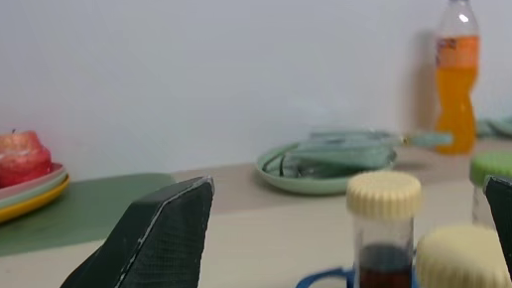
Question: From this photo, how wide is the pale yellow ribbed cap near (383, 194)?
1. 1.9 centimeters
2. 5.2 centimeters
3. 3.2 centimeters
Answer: 3.

